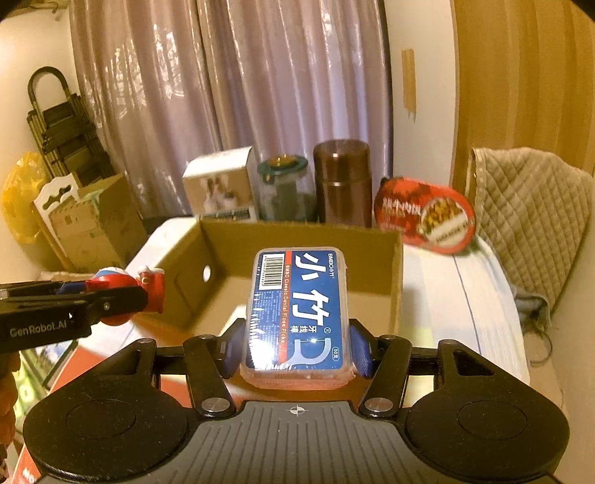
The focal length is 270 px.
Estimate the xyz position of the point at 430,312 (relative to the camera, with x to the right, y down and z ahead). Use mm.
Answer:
(212, 86, 400)

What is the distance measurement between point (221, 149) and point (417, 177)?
1.03 meters

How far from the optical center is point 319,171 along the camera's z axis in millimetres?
505

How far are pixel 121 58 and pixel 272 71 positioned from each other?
0.94m

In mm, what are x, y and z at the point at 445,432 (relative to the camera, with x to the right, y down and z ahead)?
(31, 37, 44)

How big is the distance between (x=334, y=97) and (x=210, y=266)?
1052 mm

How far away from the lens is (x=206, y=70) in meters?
1.12

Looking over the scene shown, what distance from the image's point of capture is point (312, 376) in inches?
4.36

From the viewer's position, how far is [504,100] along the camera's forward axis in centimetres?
39.0

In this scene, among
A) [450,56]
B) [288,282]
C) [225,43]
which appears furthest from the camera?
[225,43]

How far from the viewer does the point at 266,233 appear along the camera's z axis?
428 mm

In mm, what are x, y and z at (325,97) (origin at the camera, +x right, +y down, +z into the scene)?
(134, -755, 1153)

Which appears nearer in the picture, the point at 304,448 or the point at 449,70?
the point at 304,448

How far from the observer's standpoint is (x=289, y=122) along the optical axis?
128.9 cm

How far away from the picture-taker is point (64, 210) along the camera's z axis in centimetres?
92.5

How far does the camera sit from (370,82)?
43.24 inches

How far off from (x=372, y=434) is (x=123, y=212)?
4.434ft

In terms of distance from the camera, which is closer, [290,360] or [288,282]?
[290,360]

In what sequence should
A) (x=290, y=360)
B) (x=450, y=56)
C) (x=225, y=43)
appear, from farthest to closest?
(x=225, y=43)
(x=450, y=56)
(x=290, y=360)

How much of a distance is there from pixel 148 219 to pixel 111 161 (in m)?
0.51

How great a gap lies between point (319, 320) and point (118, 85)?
1.85 metres

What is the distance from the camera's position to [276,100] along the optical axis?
1237 millimetres

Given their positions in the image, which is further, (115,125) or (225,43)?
(115,125)
